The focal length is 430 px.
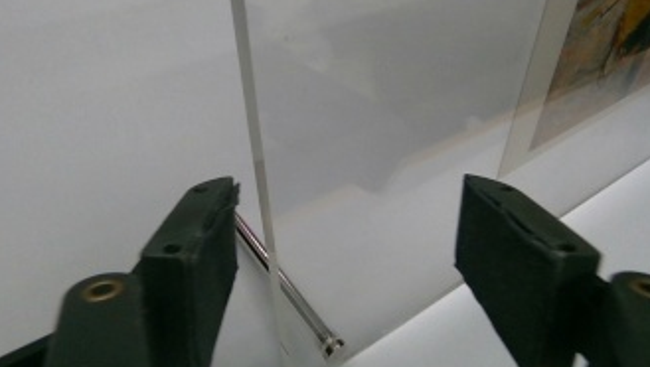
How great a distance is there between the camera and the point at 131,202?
0.549 ft

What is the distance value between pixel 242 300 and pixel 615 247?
155 millimetres

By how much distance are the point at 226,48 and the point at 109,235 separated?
5.10 inches

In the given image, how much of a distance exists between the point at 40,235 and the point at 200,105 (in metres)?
0.091

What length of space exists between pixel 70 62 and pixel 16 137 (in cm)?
5.6

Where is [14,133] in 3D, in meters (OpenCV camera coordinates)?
(-0.138, -0.022, 0.182)

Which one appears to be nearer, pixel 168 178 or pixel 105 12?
pixel 168 178

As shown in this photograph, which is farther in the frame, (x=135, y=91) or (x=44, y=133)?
(x=135, y=91)

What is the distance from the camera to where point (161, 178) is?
177 mm

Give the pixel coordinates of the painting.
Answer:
(647, 14)

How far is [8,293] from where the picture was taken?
0.454 feet

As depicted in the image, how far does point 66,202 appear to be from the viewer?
16.3 centimetres

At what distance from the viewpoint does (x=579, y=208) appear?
19.7 centimetres

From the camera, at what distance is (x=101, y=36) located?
0.765 feet

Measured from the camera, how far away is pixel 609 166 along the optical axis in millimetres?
216

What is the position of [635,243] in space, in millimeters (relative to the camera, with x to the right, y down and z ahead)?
(131, 25, 186)

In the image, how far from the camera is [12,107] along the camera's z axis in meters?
0.192

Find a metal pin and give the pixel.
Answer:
[291,296]

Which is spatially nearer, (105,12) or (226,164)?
(226,164)
